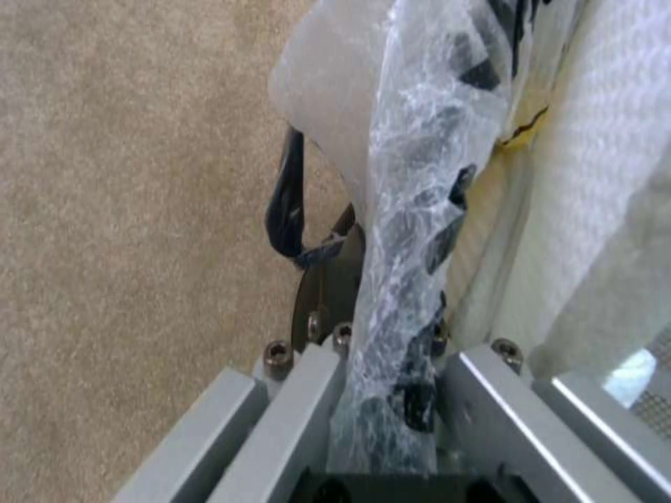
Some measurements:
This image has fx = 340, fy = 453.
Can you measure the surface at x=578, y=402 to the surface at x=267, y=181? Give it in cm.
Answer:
33.7
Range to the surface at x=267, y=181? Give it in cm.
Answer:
37.6
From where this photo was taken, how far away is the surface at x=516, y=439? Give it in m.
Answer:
0.073
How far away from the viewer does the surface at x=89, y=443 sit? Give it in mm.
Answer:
272
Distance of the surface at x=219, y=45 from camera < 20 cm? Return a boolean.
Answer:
False
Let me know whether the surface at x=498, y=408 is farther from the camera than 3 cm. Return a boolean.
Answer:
True
